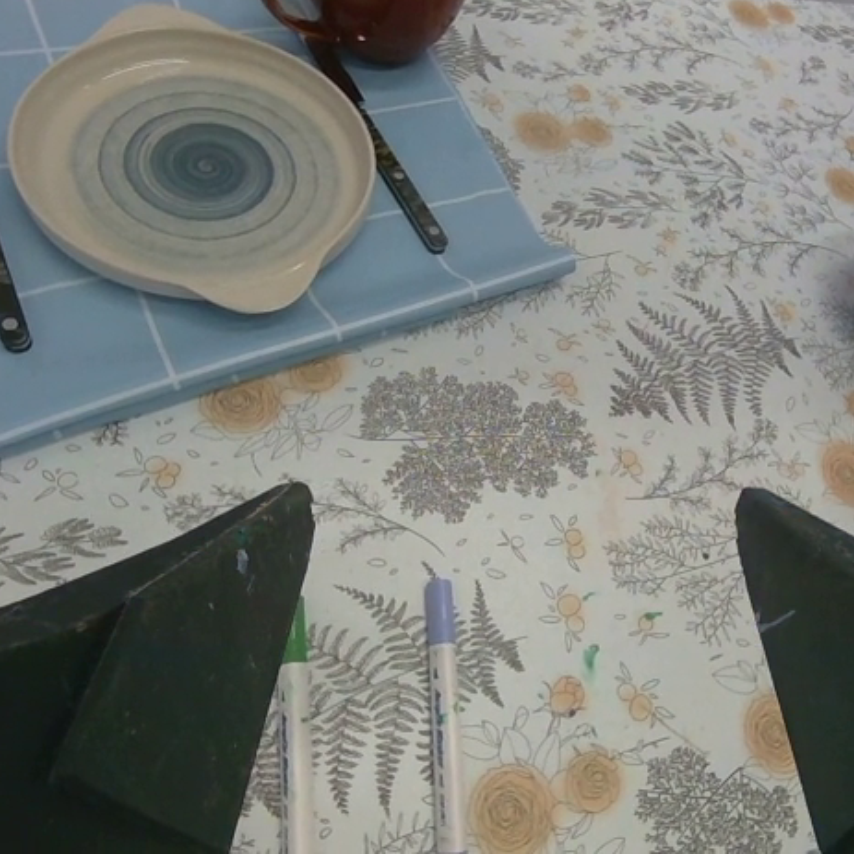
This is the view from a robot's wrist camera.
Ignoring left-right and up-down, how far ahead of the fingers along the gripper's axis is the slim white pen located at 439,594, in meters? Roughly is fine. 0.08
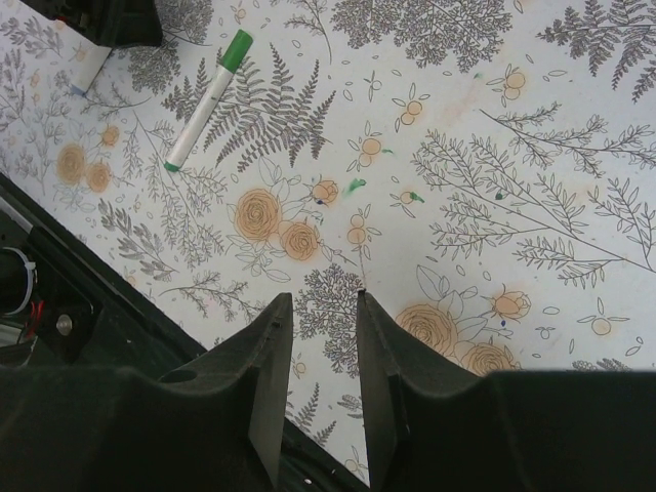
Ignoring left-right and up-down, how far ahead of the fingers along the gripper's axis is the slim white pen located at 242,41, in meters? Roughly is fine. 0.23
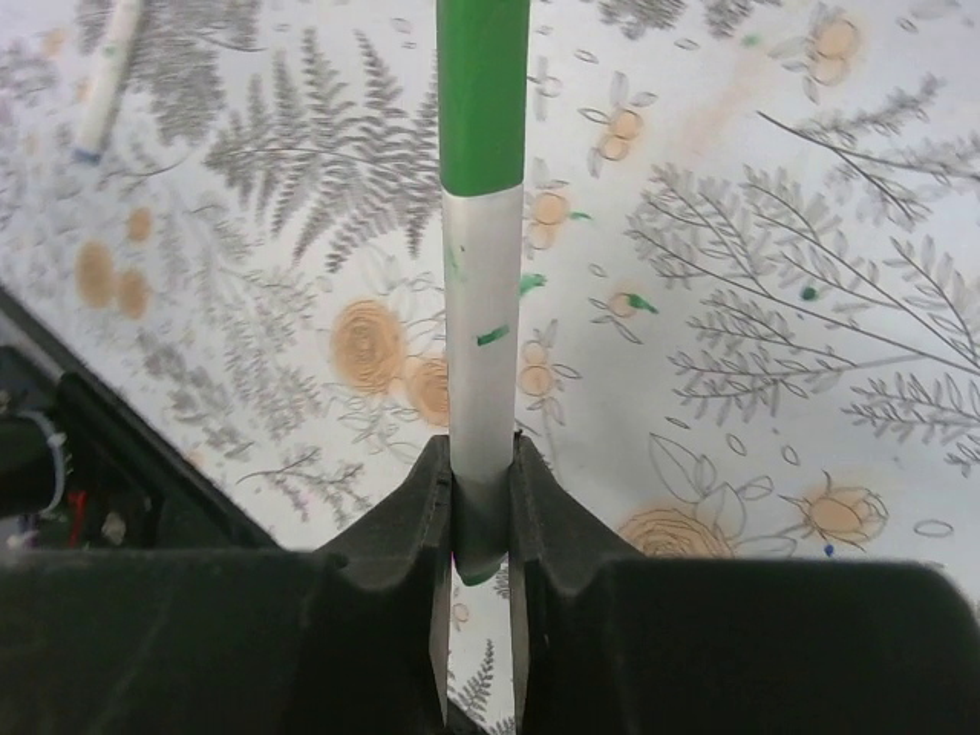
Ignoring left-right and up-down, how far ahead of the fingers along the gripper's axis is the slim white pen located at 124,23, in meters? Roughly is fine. 0.27
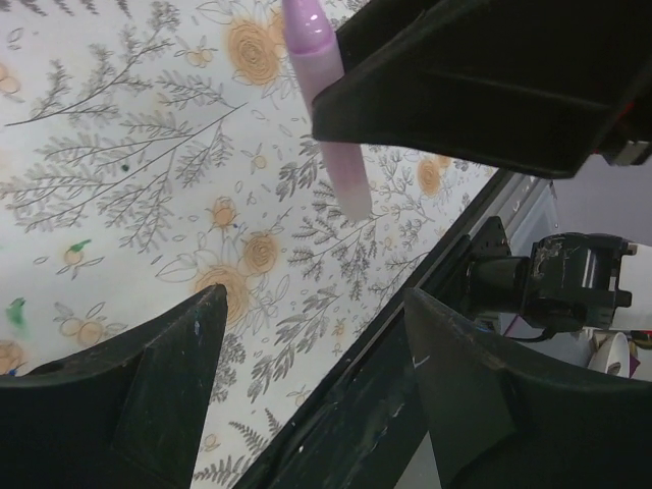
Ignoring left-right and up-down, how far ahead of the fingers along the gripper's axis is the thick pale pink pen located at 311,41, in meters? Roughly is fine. 0.03
